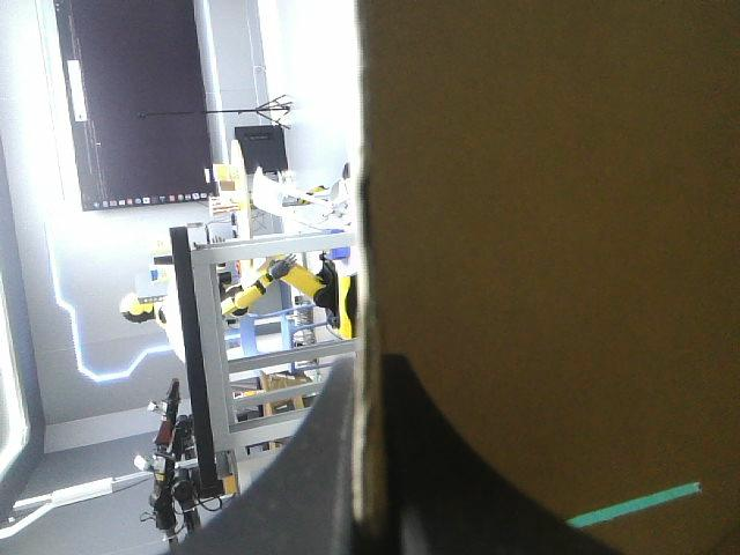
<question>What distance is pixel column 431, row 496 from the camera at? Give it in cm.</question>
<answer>6.9 cm.</answer>
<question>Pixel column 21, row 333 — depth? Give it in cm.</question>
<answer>498.7 cm.</answer>
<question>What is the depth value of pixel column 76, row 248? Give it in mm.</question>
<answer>5111 mm.</answer>
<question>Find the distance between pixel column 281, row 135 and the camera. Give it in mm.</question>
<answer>5273 mm.</answer>
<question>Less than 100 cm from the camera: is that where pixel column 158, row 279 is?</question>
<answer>No.</answer>
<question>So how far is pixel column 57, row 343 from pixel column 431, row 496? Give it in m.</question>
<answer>5.857 m.</answer>
